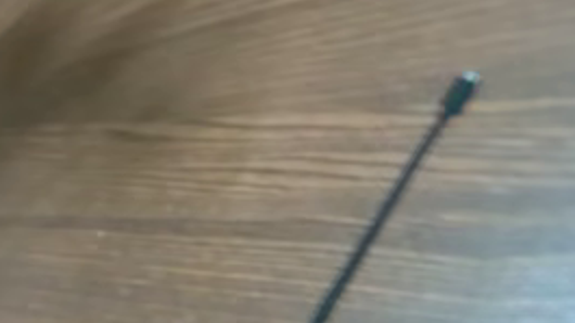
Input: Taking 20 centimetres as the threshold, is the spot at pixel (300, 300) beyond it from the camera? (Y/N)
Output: Y
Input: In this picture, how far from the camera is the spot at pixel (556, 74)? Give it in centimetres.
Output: 38.6 centimetres
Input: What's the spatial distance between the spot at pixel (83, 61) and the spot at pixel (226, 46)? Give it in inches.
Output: 5.3 inches
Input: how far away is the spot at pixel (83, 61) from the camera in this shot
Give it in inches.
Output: 22.1 inches
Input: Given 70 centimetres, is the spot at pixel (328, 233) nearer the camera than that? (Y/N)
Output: Y
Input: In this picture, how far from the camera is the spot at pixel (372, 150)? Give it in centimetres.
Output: 41.5 centimetres
